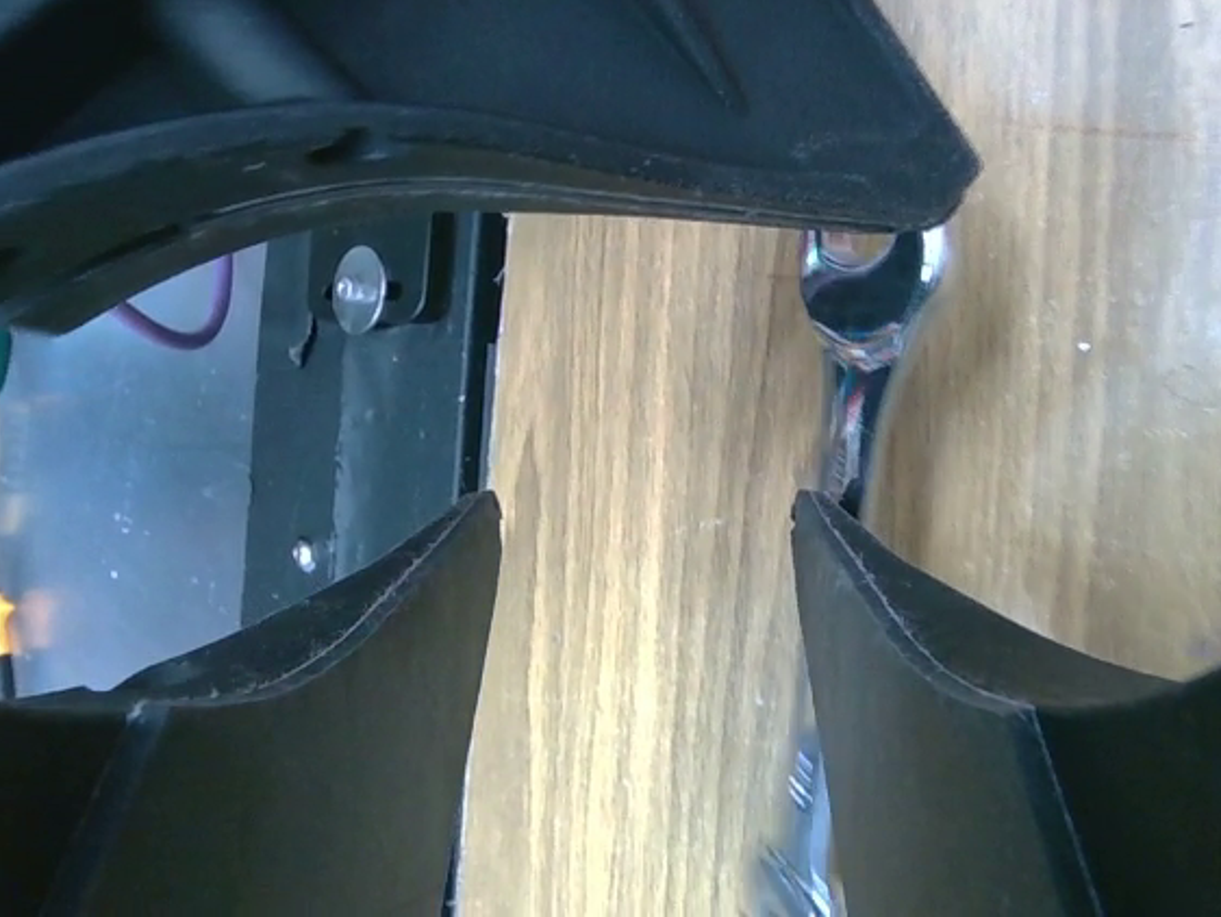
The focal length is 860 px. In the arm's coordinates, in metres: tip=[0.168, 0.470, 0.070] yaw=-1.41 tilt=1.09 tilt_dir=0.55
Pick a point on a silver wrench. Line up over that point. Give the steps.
Silver wrench: at (863, 303)
Going straight down, the gripper lands at: (796, 503)
Gap right in the image ≈ 0.040 m
Gap up in the image ≈ 0.032 m
Image right, in the arm's axes = (cos(yaw), sin(yaw)) = (cos(-1.41), sin(-1.41)) = (0.160, -0.987)
Image up, in the arm's axes = (-sin(yaw), cos(yaw)) = (0.987, 0.160)
Move = gap right · image right + gap up · image up = 0.040 · (0.160, -0.987) + 0.032 · (0.987, 0.160) = (0.038, -0.034) m
Goal = tip + move = (0.168, 0.470) + (0.038, -0.034) = (0.206, 0.436) m
Distance to move = √(0.038² + (-0.034)²) = 0.051 m
Lined up already (within 0.02 m)? 0.051 ≥ 0.02, so no
